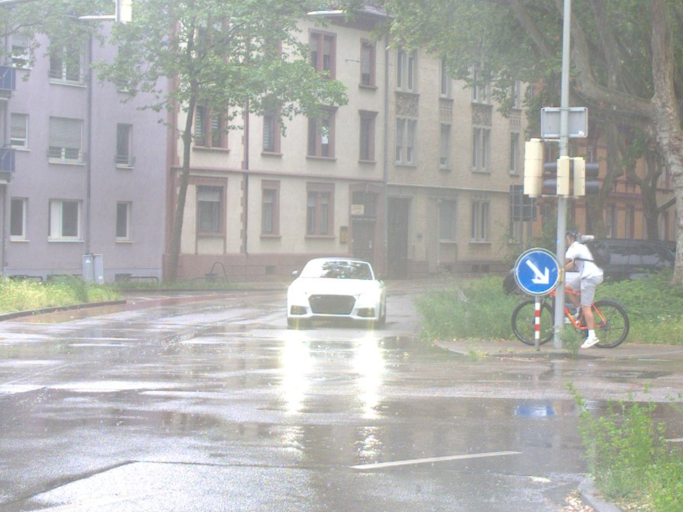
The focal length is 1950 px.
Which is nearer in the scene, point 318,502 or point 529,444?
point 318,502

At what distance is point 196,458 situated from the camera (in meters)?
12.6

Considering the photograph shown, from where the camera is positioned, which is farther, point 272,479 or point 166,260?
point 166,260

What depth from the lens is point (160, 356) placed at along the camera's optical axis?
2822 inches

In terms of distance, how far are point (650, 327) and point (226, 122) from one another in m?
44.3

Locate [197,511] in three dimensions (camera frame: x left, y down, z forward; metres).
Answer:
(0.78, 1.37, 10.51)

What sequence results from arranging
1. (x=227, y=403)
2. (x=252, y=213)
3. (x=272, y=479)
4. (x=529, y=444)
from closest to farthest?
(x=272, y=479), (x=227, y=403), (x=529, y=444), (x=252, y=213)

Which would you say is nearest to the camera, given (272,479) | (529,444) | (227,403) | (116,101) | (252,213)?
(272,479)

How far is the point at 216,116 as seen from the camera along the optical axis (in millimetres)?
75184

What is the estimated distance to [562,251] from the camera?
90.9 feet

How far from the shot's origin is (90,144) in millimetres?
68351

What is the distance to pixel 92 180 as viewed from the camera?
68223 millimetres

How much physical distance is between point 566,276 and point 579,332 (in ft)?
3.13

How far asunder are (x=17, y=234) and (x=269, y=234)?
1537cm

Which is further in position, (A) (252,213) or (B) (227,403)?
(A) (252,213)

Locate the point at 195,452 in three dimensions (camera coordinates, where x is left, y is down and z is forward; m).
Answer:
(0.98, 1.31, 13.01)

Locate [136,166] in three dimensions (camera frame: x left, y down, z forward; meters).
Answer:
(7.42, -3.21, 70.42)

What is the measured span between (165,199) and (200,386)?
175 feet

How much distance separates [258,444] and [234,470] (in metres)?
1.26

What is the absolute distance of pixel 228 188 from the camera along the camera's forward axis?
75603 mm

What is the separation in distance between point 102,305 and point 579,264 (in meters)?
19.1

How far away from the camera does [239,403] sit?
1681 centimetres

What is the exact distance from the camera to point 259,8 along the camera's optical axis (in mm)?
62775
